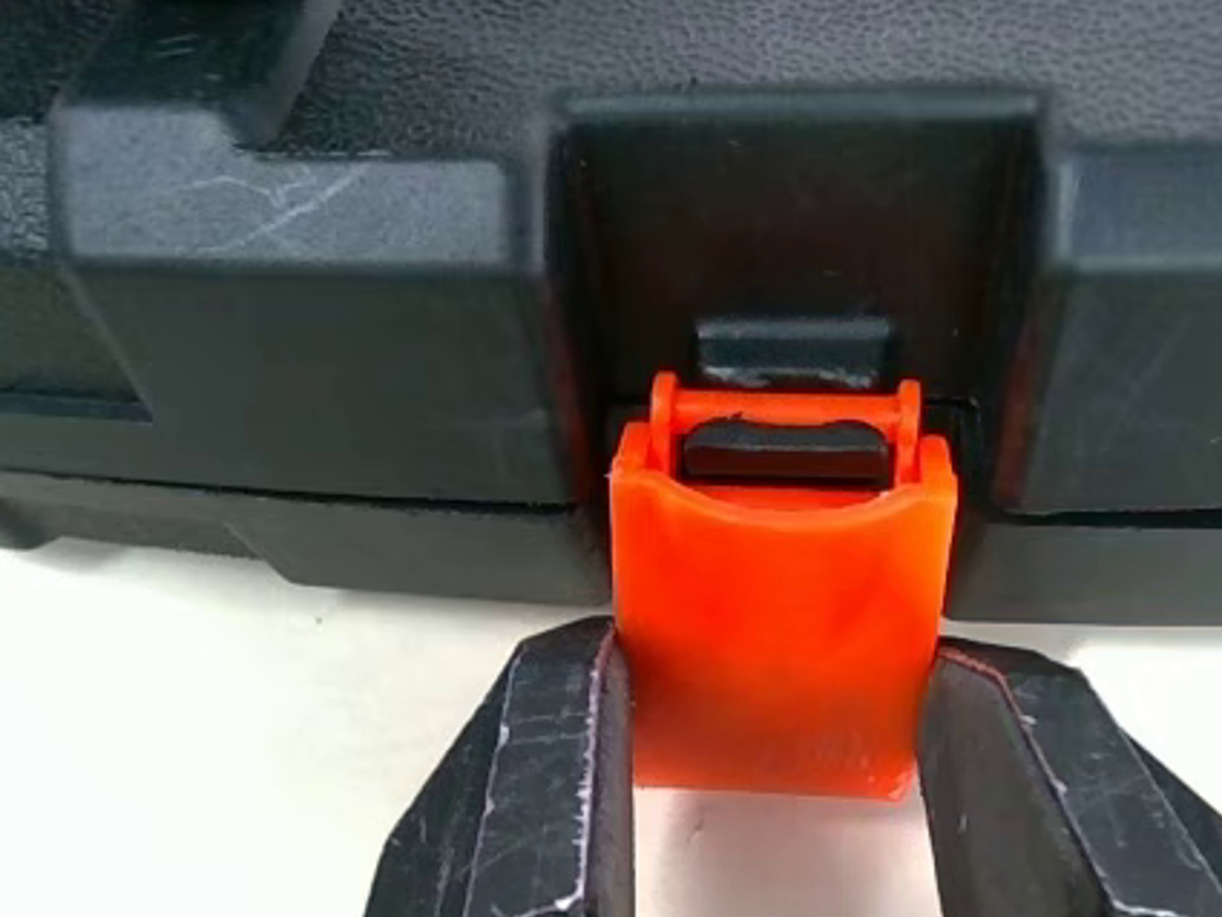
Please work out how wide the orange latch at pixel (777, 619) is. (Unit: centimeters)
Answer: around 2.7 cm
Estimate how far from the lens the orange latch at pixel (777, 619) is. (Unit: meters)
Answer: around 0.092 m
